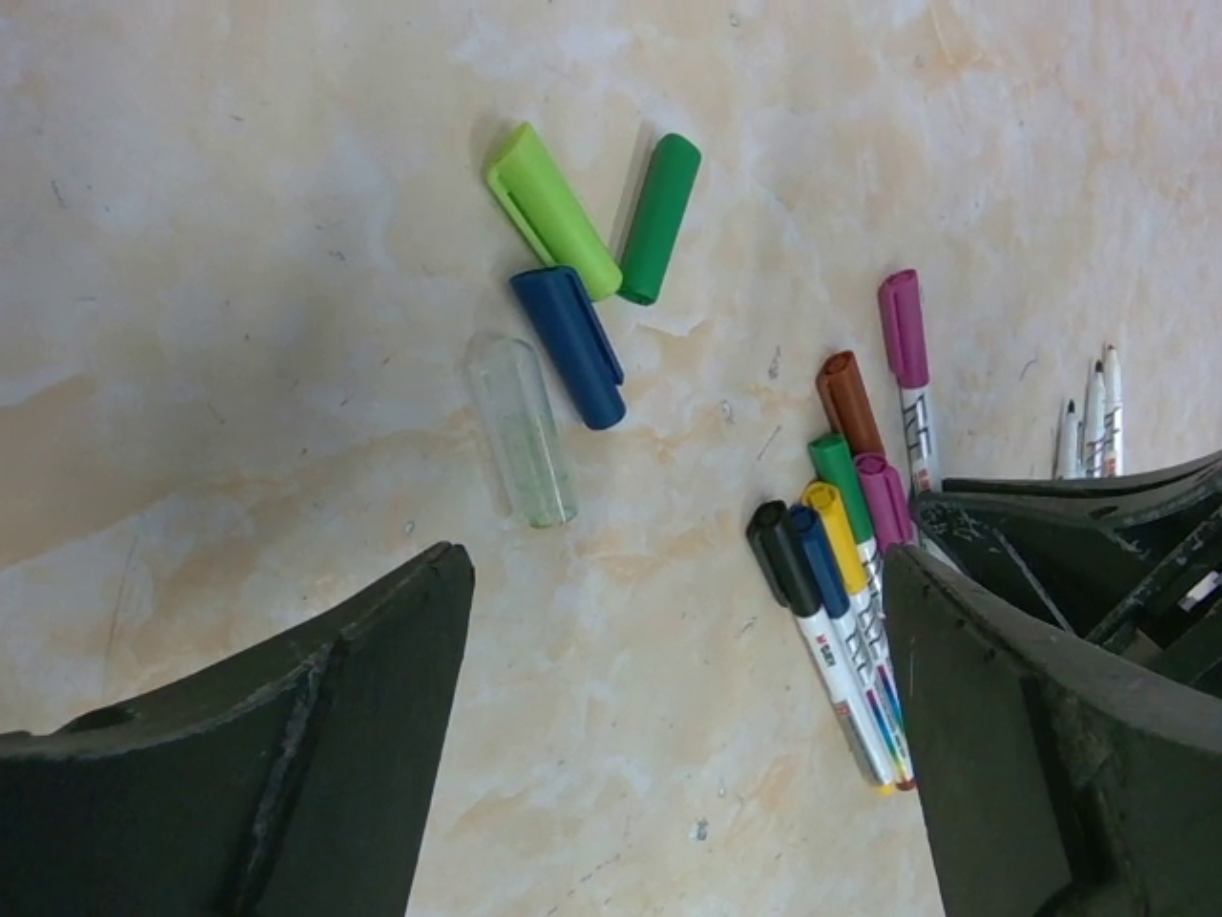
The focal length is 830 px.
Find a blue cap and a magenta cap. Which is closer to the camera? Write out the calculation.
Blue cap: at (550, 291), depth ~ 18.3 cm
Magenta cap: at (900, 291), depth ~ 29.0 cm
Compare the depths: 18.3 < 29.0
Closer: blue cap
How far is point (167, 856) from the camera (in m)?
0.061
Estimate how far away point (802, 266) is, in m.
0.261
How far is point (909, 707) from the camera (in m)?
0.132
